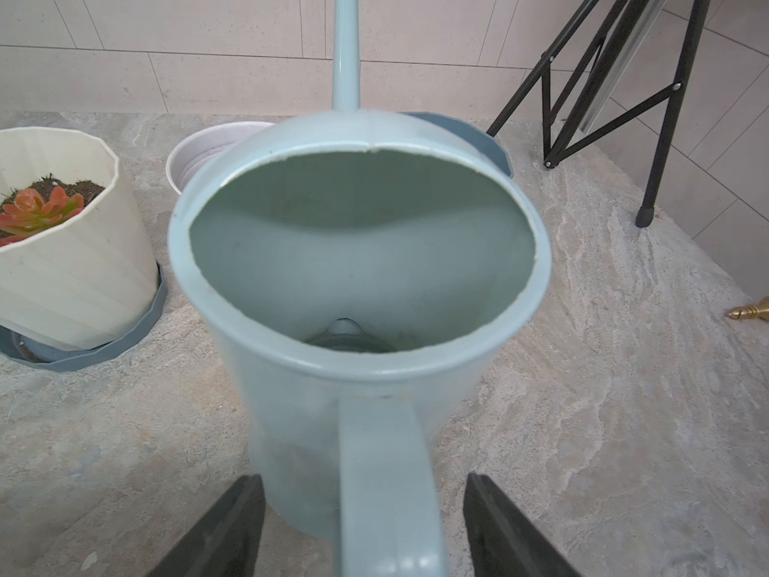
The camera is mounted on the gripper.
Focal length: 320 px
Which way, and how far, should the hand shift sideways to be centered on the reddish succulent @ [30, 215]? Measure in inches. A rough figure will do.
left: 9in

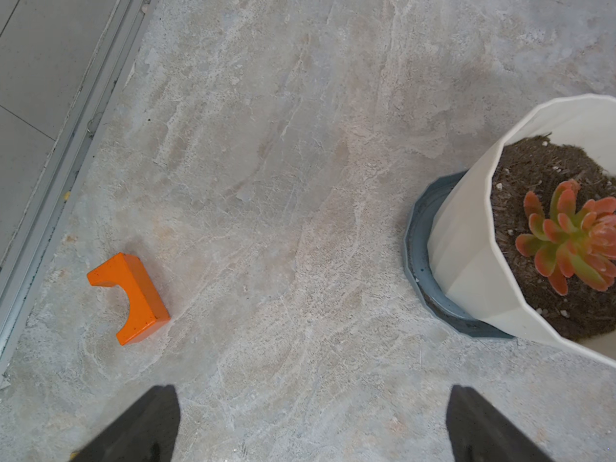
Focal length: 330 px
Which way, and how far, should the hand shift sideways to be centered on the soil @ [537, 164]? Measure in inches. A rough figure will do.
right: 6in

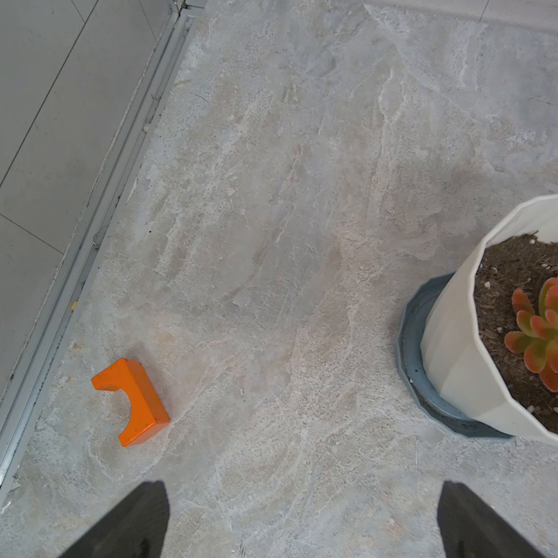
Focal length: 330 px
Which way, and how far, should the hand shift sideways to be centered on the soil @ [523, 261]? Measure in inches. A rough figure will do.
right: 6in

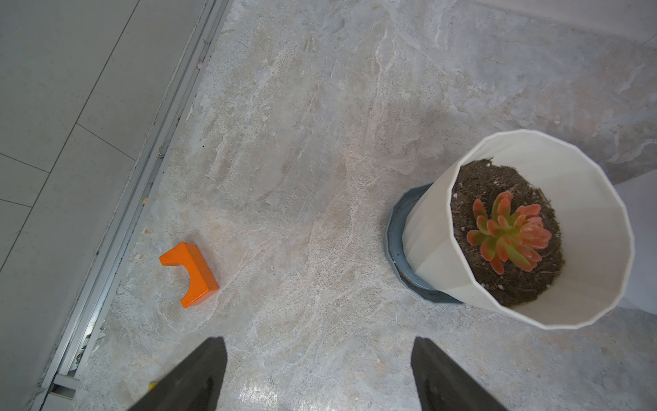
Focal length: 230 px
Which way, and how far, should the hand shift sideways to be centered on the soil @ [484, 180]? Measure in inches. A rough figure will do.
right: 6in

